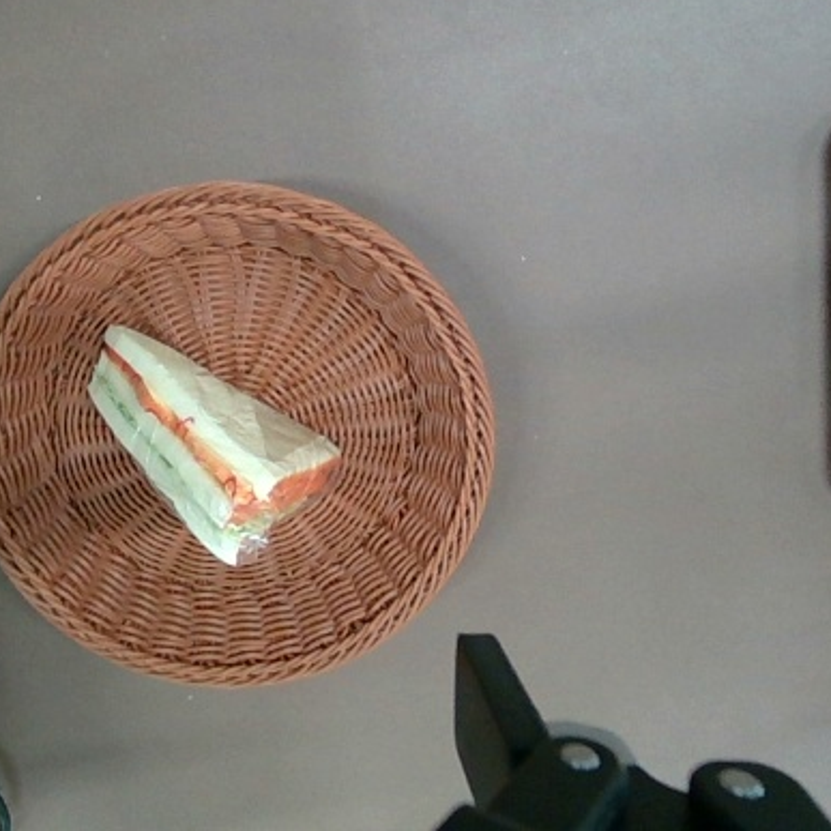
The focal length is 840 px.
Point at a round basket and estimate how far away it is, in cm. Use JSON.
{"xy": [273, 284], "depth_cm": 48.9}
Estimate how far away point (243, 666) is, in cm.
48.9
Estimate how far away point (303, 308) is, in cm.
49.2
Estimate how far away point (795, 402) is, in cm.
53.2
